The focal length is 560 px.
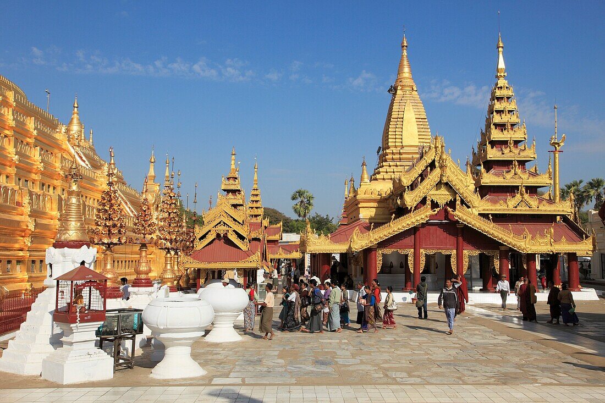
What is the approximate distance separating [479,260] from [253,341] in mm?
23484

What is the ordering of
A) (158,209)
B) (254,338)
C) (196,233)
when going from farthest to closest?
(158,209) > (196,233) > (254,338)

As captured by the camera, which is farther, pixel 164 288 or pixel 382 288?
pixel 382 288

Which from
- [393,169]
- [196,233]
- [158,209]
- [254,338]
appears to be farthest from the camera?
[393,169]

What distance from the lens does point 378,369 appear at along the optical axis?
35.0ft

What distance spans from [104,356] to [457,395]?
5998 millimetres

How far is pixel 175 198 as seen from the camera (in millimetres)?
28953

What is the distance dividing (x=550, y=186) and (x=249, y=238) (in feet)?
67.0

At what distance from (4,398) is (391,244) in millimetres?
20302

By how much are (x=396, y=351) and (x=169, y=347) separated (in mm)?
5325

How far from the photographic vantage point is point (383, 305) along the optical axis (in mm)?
19734

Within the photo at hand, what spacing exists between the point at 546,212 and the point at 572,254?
302cm

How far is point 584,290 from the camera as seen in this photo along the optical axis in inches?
1098

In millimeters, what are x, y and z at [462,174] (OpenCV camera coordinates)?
(8246, -1414, 28750)

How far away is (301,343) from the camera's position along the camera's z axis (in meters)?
13.8

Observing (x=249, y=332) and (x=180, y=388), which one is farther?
(x=249, y=332)

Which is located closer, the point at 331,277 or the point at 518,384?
the point at 518,384

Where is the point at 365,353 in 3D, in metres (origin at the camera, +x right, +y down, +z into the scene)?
(1.40, 3.38, 12.46)

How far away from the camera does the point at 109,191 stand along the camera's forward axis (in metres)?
24.0

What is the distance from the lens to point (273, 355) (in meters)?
12.0

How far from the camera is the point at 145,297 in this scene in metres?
14.4

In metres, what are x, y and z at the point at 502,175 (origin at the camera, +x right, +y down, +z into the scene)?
(12.65, -1.67, 35.28)

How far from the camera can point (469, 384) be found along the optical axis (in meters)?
9.48
